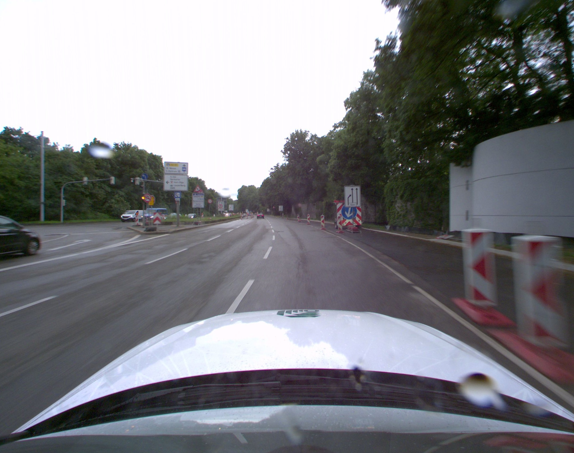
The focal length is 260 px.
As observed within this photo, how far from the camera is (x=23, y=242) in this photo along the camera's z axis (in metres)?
8.81

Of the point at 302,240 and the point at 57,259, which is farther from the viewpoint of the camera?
the point at 302,240

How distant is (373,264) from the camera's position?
737 centimetres

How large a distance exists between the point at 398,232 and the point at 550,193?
10025 mm

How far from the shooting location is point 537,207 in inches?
334

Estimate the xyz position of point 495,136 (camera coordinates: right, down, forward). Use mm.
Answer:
(8829, -3773, 10449)

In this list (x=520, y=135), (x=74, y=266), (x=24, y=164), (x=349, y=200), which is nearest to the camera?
(x=74, y=266)

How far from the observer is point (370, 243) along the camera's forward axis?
1175cm

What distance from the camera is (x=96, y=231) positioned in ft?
74.6

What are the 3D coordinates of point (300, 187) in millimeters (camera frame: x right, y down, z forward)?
(3226, -8759, 56995)

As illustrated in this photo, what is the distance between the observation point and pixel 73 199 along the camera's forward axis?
42.0 metres

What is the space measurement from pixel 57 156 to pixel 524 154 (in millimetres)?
59053

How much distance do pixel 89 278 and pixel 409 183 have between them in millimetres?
20374

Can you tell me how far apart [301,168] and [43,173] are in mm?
41520

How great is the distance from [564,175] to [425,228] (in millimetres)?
11404

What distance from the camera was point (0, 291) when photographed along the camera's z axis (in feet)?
16.9

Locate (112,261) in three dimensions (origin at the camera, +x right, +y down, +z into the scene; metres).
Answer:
(-5.19, 1.03, 7.97)

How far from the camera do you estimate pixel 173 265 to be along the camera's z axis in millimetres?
7479

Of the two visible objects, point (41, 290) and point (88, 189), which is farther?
point (88, 189)

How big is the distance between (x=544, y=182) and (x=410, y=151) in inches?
300

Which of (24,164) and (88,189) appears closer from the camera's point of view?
(24,164)

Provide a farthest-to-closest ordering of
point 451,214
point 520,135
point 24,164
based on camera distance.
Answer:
point 24,164 → point 451,214 → point 520,135

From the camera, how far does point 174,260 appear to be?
8.21 m
